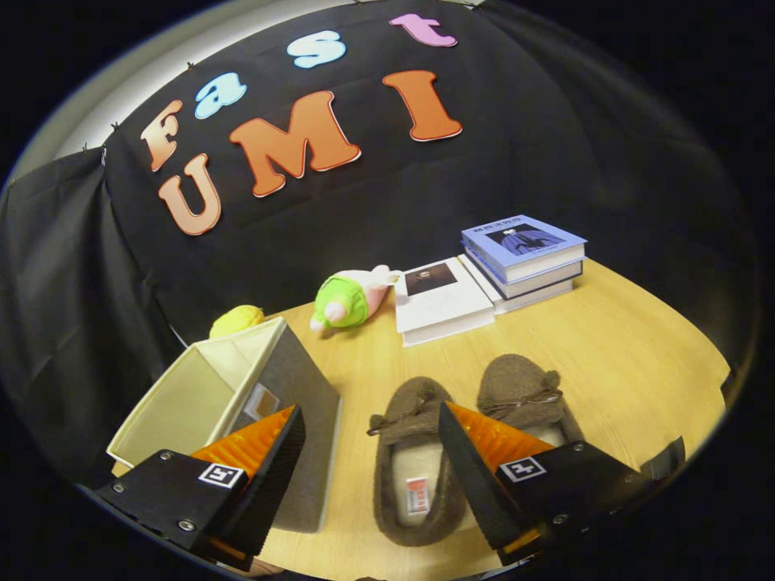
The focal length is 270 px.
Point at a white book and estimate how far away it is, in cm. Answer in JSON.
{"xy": [442, 301], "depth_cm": 45.0}
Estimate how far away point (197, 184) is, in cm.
68.9
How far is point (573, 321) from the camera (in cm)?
31.2
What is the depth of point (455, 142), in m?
0.612
